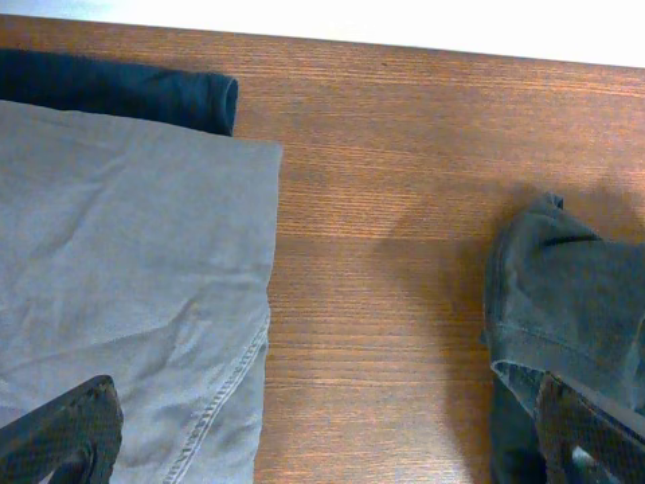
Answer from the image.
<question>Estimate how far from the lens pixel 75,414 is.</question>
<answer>It's about 7.9 cm away.</answer>
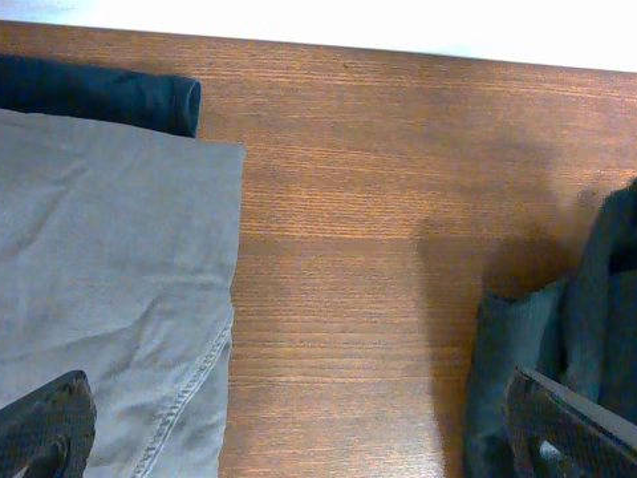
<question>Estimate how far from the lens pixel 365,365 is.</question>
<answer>It's about 31.2 cm away.</answer>
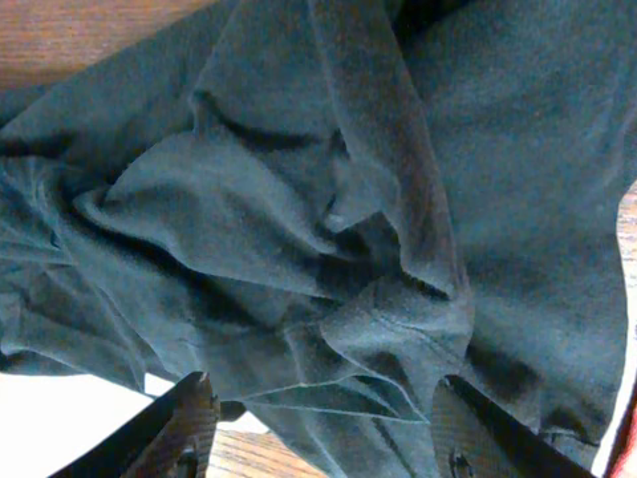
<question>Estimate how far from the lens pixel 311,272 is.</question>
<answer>It's about 16.5 cm away.</answer>
